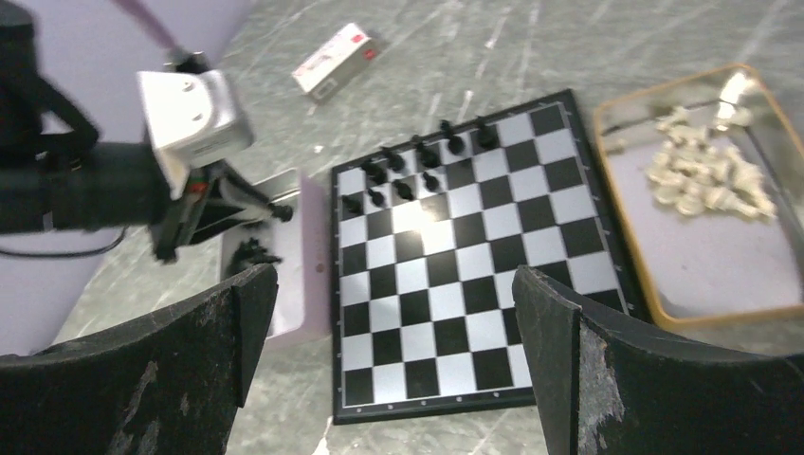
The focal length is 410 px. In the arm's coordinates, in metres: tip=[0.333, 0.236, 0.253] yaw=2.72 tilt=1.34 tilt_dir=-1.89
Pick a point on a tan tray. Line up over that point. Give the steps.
Tan tray: pixel (719, 263)
Where the gripper would land: (510, 358)
Offset right in the picture ≈ 0.165 m
Offset up in the picture ≈ 0.064 m
Picture right, in the arm's axes = (cos(yaw), sin(yaw)) = (cos(2.72), sin(2.72)) = (-0.912, 0.409)
Picture up, in the arm's axes = (-sin(yaw), cos(yaw)) = (-0.409, -0.912)
Move = offset right · picture right + offset up · picture up = 0.165 · (-0.912, 0.409) + 0.064 · (-0.409, -0.912) = (-0.177, 0.009) m
Target = tip + move = (0.333, 0.236) + (-0.177, 0.009) = (0.156, 0.245) m
Distance to move = √((-0.177)² + 0.009²) = 0.177 m
Lined up to begin with (within 0.02 m)? 0.177 ≥ 0.02, so no
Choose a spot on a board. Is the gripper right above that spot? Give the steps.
Board: pixel (430, 251)
Where the gripper would land: (510, 358)
Offset right in the picture ≈ -0.067 m
Offset up in the picture ≈ 0.104 m
Picture right, in the arm's axes = (cos(yaw), sin(yaw)) = (cos(2.72), sin(2.72)) = (-0.912, 0.409)
Picture up, in the arm's axes = (-sin(yaw), cos(yaw)) = (-0.409, -0.912)
Move = offset right · picture right + offset up · picture up = -0.067 · (-0.912, 0.409) + 0.104 · (-0.409, -0.912) = (0.019, -0.122) m
Target = tip + move = (0.333, 0.236) + (0.019, -0.122) = (0.352, 0.114) m
Distance to move = √(0.019² + (-0.122)²) = 0.123 m
Lined up (within 0.02 m)? 0.123 ≥ 0.02, so no
